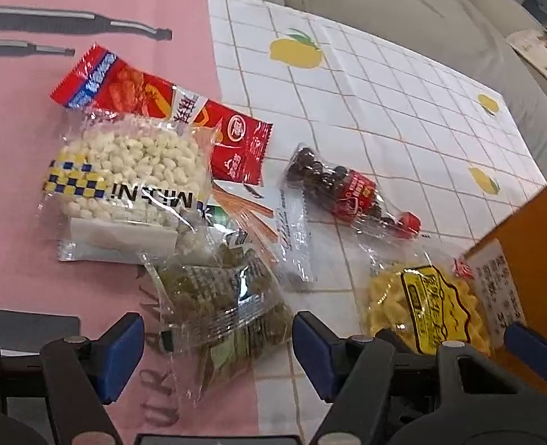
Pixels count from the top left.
### Find the real distance, not the image one, between pixel (x=142, y=410) and pixel (x=60, y=219). Give it in m.
0.098 m

### How far from the red snack pack at (x=171, y=105) is the white puffed-rice pack at (x=126, y=178) in m?
0.082 m

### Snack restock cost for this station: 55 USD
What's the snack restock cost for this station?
55 USD

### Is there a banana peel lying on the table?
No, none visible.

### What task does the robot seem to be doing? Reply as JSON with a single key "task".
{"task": "picking up packaged snacks from a table"}

### Pixel (x=60, y=219) or the red snack pack at (x=171, y=105), which one's closer?
Pixel (x=60, y=219)

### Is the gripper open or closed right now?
The gripper is open, with its fingers spread apart.

### how far between pixel (x=270, y=60) and pixel (x=318, y=221)
Give it in m.
0.175 m

